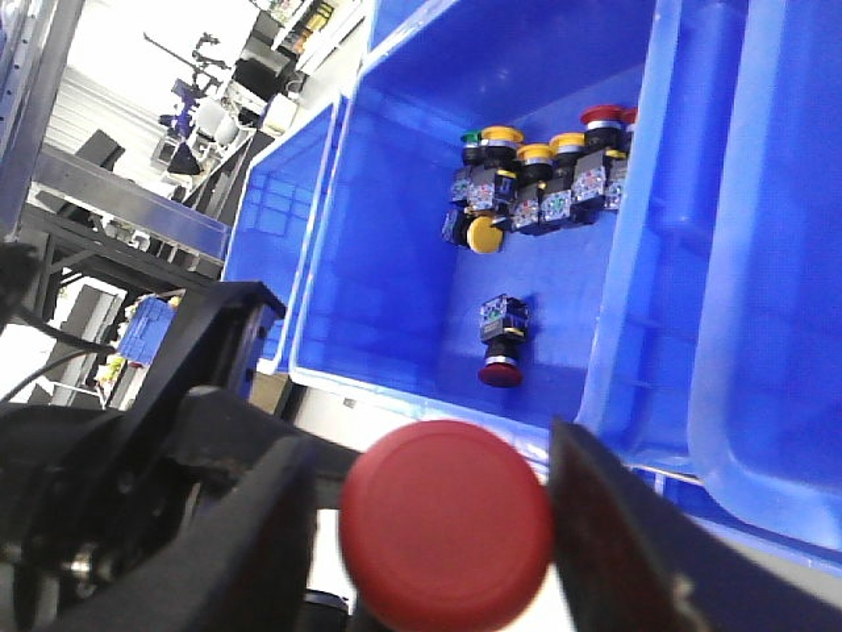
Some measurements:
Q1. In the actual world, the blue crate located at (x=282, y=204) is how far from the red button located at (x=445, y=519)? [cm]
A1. approximately 104.0 centimeters

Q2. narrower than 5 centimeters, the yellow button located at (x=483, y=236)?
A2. yes

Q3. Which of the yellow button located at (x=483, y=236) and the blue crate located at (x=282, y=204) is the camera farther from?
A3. the blue crate

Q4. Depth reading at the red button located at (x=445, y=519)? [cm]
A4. approximately 10.4 centimeters

